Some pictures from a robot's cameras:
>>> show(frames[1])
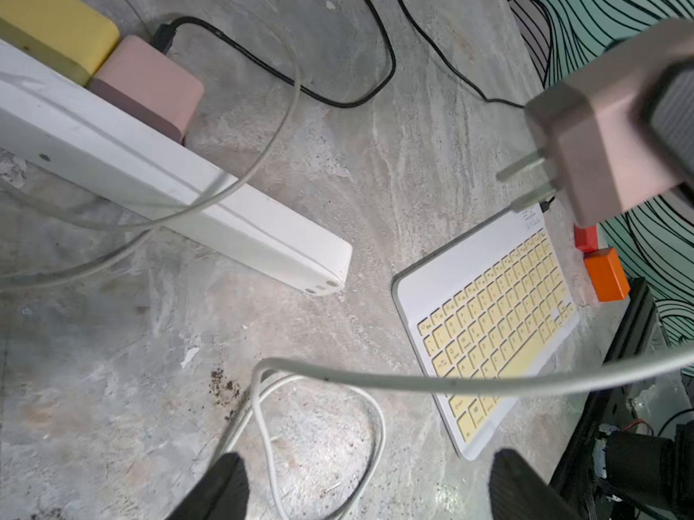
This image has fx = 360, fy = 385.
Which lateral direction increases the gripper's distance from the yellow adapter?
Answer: Right.
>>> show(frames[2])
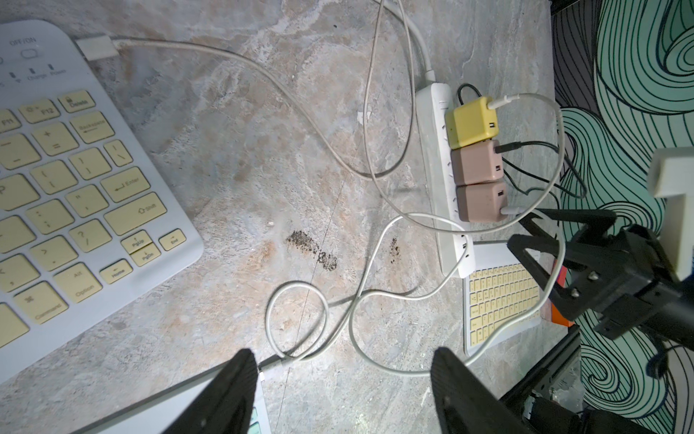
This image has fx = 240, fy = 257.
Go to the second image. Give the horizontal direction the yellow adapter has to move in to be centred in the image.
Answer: Left.
